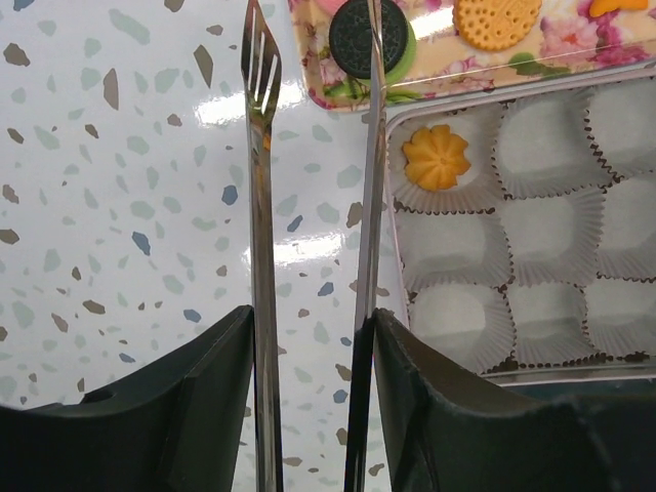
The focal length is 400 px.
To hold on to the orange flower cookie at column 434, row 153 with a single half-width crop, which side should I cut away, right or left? Left.
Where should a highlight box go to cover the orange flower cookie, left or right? Right.
